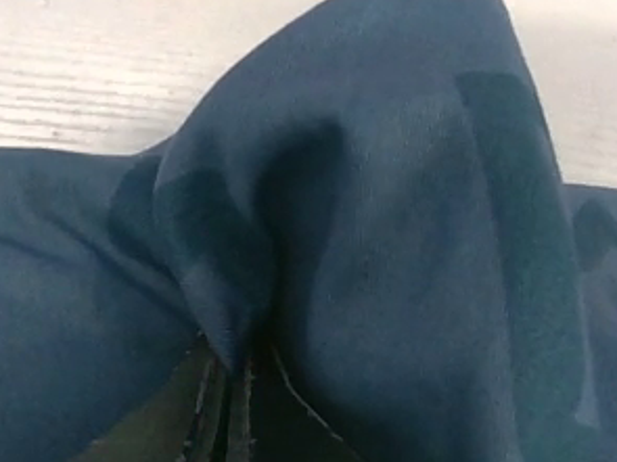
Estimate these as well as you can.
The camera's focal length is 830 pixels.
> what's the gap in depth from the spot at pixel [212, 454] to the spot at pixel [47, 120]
0.198 m
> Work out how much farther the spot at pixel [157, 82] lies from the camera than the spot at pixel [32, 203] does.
0.058 m
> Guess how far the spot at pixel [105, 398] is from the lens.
0.204 m
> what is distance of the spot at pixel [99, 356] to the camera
0.209 m
